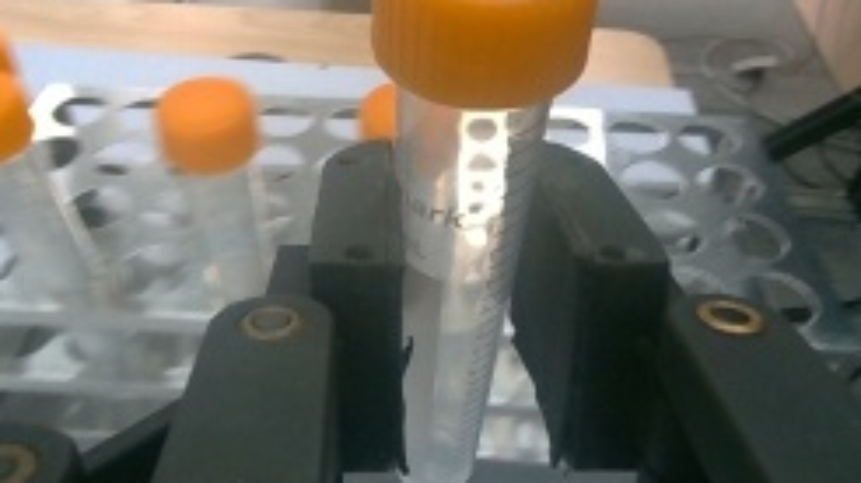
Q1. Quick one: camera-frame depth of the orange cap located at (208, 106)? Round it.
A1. It's 16 cm away.

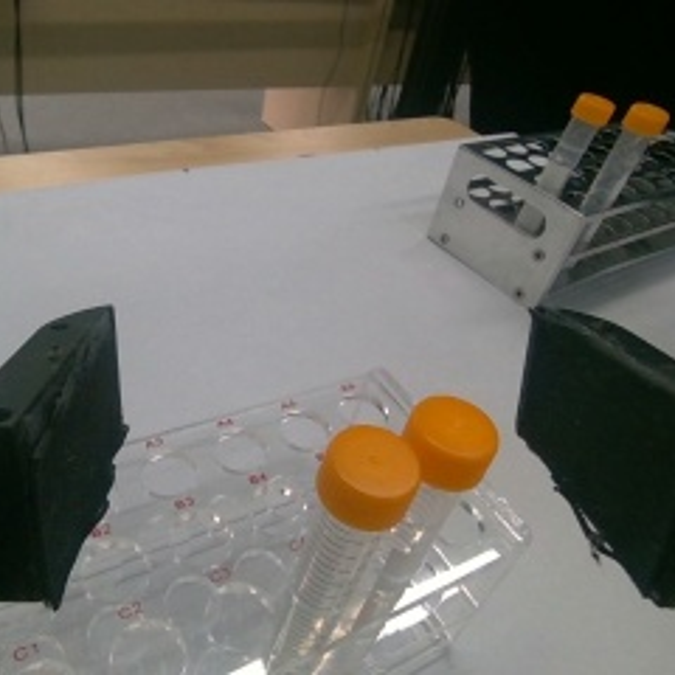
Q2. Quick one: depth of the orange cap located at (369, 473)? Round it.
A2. It's 13 cm away.

